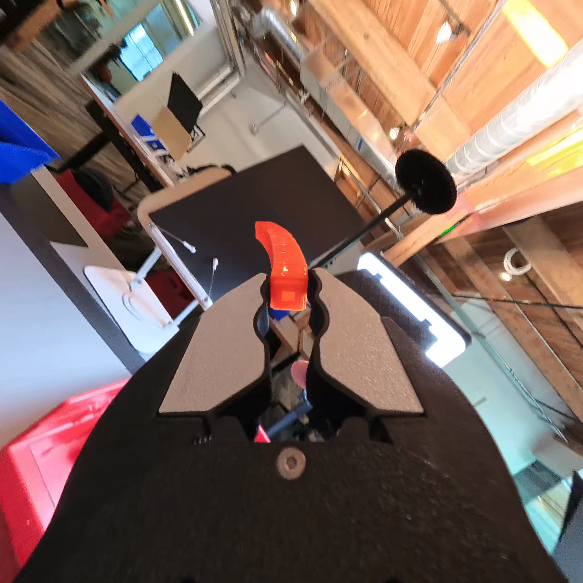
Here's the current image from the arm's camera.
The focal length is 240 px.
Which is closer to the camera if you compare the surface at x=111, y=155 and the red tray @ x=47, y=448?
red tray @ x=47, y=448

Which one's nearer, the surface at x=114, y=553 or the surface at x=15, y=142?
surface at x=114, y=553

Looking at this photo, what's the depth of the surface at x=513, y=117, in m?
1.476

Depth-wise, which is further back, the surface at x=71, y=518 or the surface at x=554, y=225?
surface at x=554, y=225

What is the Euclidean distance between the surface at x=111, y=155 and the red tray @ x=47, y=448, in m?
4.468

